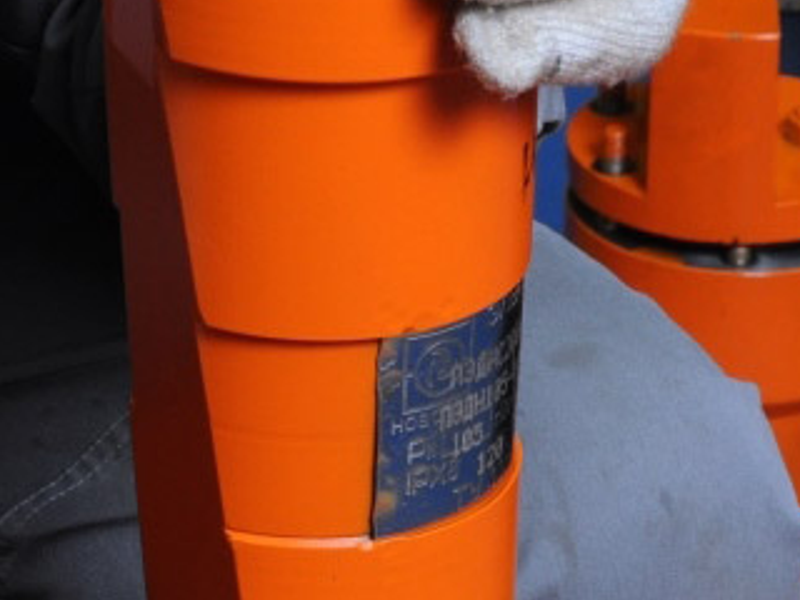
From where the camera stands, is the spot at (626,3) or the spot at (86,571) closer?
spot at (626,3)
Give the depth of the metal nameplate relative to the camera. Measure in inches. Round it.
35
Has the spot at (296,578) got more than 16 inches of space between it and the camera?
yep
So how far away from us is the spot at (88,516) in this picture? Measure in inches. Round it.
45
